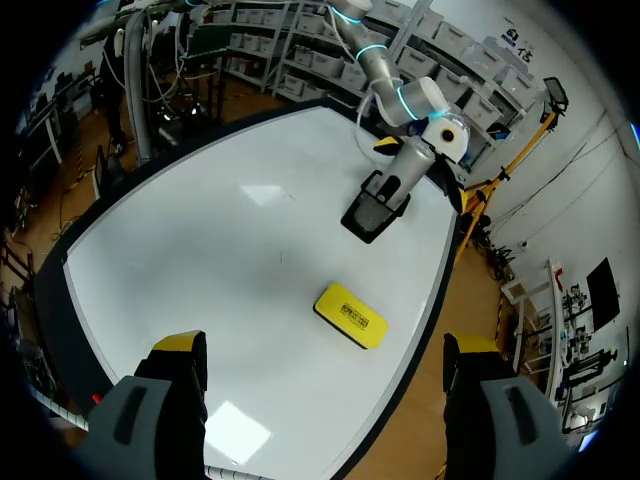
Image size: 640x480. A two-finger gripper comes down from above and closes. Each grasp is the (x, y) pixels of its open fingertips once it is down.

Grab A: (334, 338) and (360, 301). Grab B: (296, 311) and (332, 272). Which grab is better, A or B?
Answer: A

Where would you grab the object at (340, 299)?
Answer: [[337, 345], [367, 302]]

